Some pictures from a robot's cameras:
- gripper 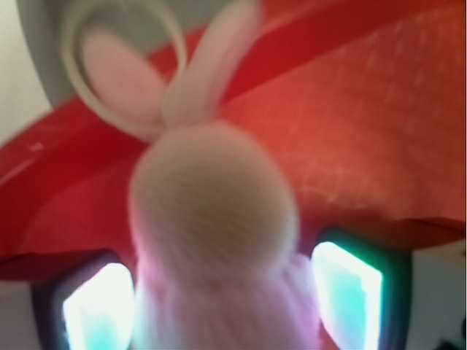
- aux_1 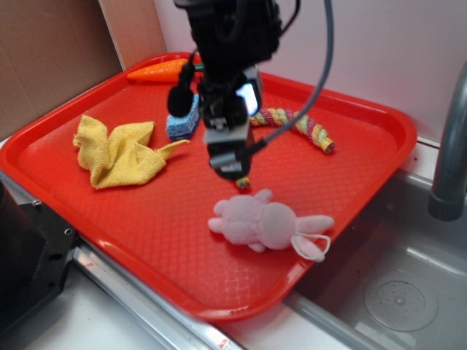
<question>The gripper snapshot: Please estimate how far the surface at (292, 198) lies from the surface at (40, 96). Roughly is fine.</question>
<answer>93 millimetres</answer>
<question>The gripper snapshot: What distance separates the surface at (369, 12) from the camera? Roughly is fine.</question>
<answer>66 millimetres</answer>
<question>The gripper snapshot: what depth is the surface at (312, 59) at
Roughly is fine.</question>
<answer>72 millimetres</answer>
